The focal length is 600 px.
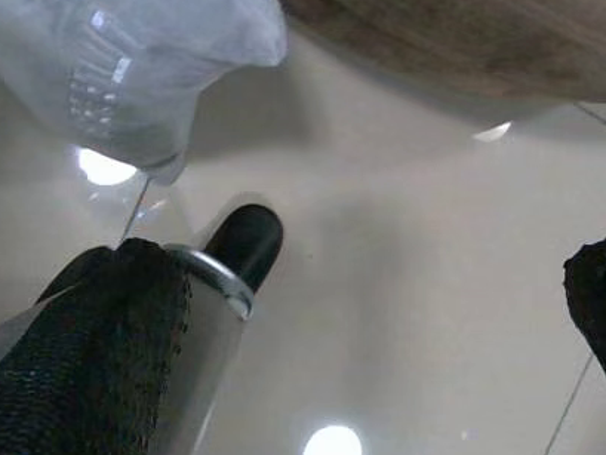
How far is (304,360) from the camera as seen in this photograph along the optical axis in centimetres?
68.8

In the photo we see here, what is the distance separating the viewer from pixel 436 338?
0.72 meters

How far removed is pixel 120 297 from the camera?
0.08m

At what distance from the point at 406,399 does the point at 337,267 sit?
19.0 cm

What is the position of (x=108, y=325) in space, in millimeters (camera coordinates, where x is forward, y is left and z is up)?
(75, 24, -12)

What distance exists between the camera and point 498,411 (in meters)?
0.75

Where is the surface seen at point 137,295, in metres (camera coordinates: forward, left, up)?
(0.083, 0.023, -0.009)

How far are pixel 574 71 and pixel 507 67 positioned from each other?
0.05 m

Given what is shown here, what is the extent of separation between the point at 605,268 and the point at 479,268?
65.8 centimetres

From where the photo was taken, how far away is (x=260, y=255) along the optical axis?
61.7cm

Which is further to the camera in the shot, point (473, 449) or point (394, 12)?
point (473, 449)

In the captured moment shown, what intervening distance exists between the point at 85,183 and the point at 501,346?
0.53 m

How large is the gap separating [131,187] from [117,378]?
590 millimetres

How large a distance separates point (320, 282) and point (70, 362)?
0.62 meters

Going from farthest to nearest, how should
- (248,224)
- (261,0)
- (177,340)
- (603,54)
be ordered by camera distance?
(248,224), (603,54), (261,0), (177,340)

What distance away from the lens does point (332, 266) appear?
0.68 meters

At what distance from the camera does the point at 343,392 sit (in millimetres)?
703

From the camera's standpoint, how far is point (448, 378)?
0.73m

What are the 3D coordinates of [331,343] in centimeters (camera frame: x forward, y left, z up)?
(69.2, -3.2, -13.3)

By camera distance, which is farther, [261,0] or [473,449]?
[473,449]

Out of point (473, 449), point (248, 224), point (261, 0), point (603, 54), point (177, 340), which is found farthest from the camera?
point (473, 449)

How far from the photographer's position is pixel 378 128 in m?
0.68
